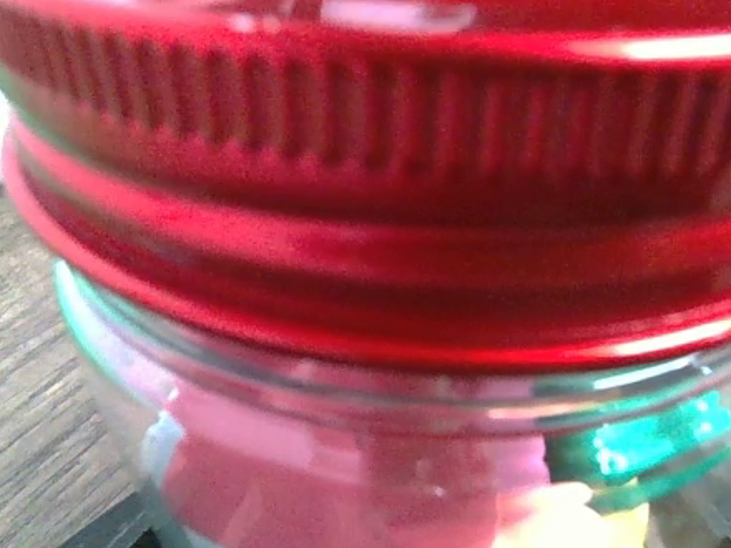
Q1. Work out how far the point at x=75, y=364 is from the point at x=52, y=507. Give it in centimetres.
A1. 4.1 cm

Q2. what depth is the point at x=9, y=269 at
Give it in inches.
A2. 8.1 in

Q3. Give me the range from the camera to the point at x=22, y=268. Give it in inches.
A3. 8.1 in

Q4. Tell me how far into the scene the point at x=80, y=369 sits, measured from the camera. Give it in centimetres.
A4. 17.2 cm

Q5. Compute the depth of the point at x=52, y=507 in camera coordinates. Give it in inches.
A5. 5.6 in

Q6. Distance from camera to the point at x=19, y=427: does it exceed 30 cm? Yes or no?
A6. no

